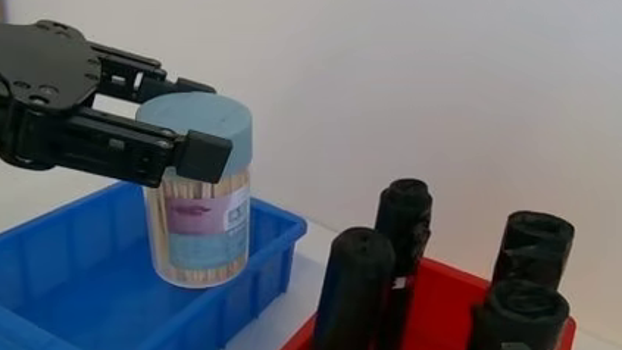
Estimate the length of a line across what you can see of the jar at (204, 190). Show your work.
Physical span: about 4.5 cm
Edge pixels: (146, 190), (249, 190)
Apparent span = 249 - 146 = 103 px
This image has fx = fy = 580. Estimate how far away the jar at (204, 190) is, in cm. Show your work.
Depth = focal length * physical span / apparent span = 580 * 4.5 / 103 = 25.3 cm
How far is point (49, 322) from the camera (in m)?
0.465
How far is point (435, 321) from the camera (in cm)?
51.3
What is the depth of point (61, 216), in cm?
47.7
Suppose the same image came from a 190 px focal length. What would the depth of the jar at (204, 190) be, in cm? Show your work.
Depth = focal length * physical span / apparent span = 190 * 4.5 / 103 = 8.3 cm
